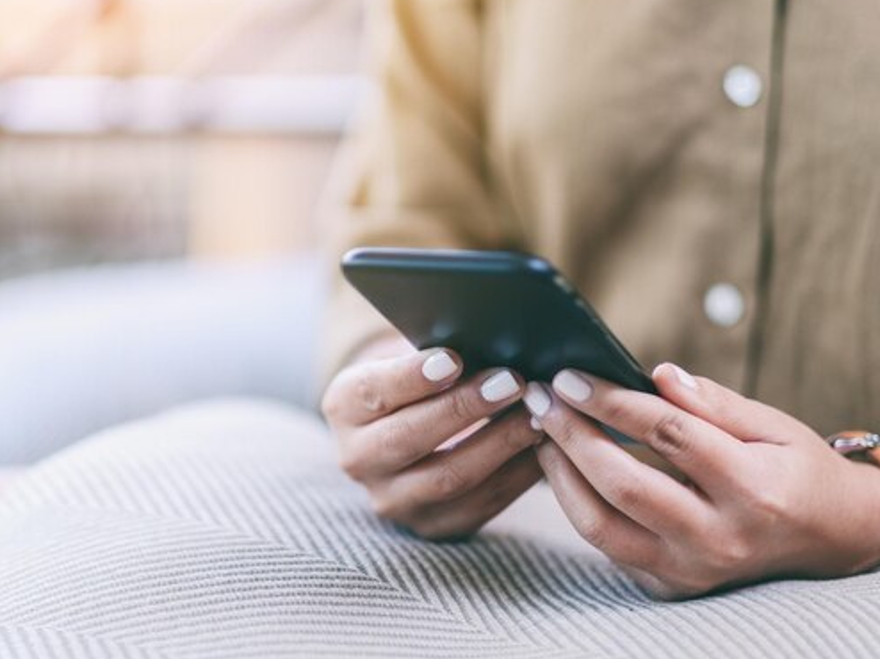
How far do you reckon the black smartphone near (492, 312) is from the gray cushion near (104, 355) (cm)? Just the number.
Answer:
60.5
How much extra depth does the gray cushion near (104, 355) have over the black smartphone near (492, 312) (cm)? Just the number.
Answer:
56.7
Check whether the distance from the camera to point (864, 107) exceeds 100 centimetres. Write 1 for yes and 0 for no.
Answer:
0
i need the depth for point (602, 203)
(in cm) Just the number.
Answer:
97.5
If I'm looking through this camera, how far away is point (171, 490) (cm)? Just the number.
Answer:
81.7
